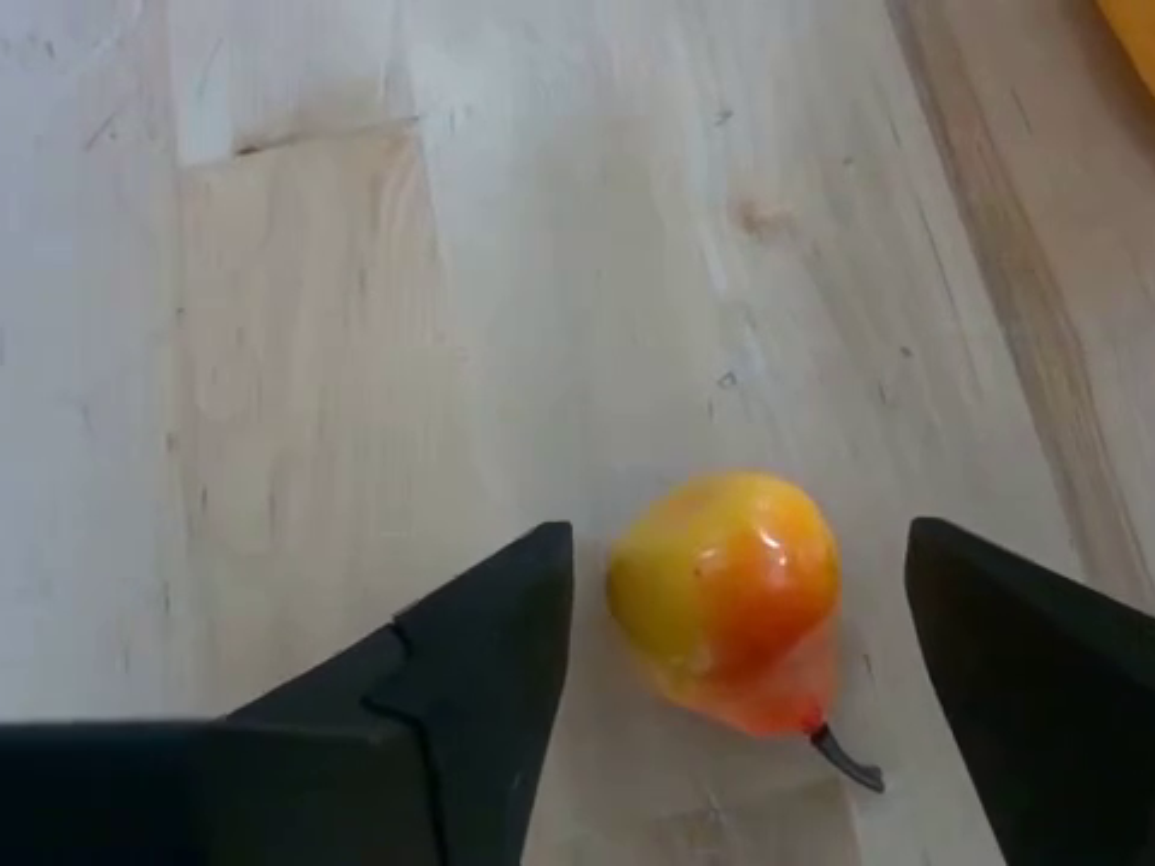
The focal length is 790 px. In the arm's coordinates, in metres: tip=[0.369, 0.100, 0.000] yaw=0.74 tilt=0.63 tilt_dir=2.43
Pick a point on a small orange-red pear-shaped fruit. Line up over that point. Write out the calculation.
Small orange-red pear-shaped fruit: at (725, 590)
Spot straight below the gripper: (760, 562)
Error right in the picture ≈ -0.004 m
Error up in the picture ≈ -0.004 m
Picture right, in the arm's axes = (cos(yaw), sin(yaw)) = (cos(0.74), sin(0.74)) = (0.738, 0.674)
Picture up, in the arm's axes = (-sin(yaw), cos(yaw)) = (-0.674, 0.738)
Move = error right × picture right + error up × picture up = -0.004 × (0.738, 0.674) + (-0.004) × (-0.674, 0.738) = (0.000, -0.006) m
New position = tip + move = (0.369, 0.100) + (0.000, -0.006) = (0.369, 0.094) m
Length of the move = √(0.000² + (-0.006)²) = 0.006 m
Lined up before moving (within 0.02 m)? 0.006 < 0.02, so yes
